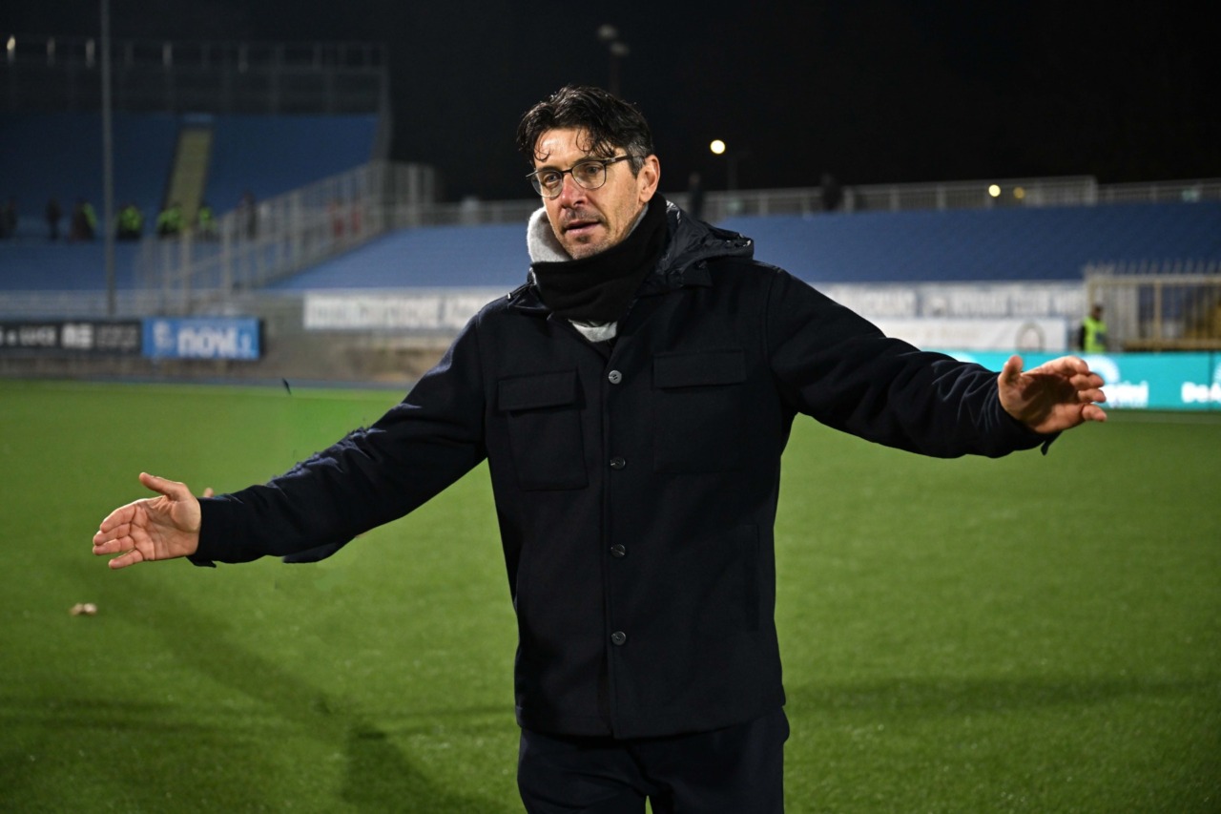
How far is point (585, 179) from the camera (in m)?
2.535
